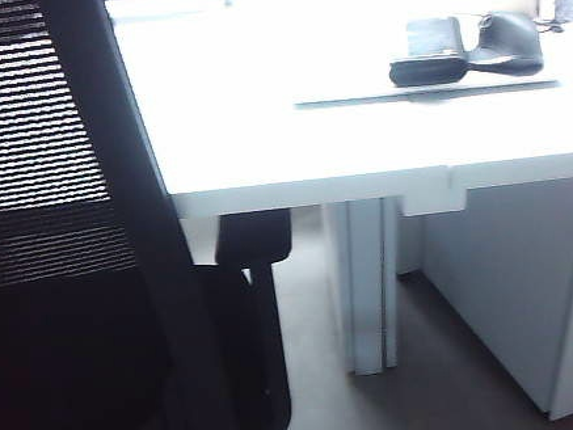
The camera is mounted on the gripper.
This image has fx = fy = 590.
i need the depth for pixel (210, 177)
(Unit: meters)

It's 0.507 m away.

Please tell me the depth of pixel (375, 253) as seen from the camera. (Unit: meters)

Roughly 1.183 m.

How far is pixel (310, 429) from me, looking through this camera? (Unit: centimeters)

Approximately 121.1 cm.

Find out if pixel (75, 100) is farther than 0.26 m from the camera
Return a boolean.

true

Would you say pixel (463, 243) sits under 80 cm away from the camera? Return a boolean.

false

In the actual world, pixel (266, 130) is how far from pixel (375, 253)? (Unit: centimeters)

Estimated: 65.0 cm.

